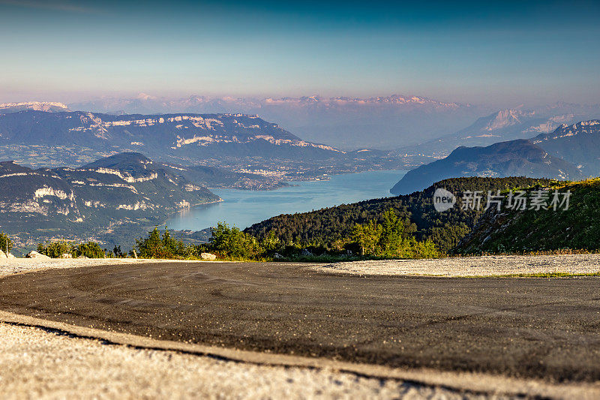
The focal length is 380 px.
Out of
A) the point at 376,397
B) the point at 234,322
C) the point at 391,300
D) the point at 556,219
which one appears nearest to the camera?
the point at 376,397

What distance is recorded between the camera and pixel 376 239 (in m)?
60.4

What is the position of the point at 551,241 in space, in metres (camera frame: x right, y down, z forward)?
(22.36, 3.67, 33.56)

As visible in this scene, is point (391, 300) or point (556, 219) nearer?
point (391, 300)

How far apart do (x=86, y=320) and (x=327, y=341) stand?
7778 millimetres

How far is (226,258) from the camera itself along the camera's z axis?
40.9 metres

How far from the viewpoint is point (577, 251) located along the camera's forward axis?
28.7 metres

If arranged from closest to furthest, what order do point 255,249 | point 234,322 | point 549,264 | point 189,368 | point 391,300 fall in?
point 189,368 < point 234,322 < point 391,300 < point 549,264 < point 255,249

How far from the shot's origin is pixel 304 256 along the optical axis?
3691 centimetres

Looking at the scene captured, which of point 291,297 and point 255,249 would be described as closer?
point 291,297

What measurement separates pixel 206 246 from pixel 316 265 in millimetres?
32738

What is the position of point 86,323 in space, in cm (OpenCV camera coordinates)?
(-636, 369, 1127)

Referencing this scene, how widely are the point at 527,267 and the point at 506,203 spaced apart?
2608cm

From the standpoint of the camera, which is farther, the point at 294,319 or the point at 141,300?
the point at 141,300

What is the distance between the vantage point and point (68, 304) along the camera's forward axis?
1366 centimetres

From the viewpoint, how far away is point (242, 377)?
673cm

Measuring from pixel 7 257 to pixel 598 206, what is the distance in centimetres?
5216

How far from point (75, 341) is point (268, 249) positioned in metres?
38.9

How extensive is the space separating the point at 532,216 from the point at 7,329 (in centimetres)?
4353

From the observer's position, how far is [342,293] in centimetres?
1465

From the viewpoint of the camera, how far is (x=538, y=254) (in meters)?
30.0

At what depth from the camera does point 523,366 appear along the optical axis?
7.00 m

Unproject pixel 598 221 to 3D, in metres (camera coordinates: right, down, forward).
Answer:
(25.23, 1.78, 31.97)
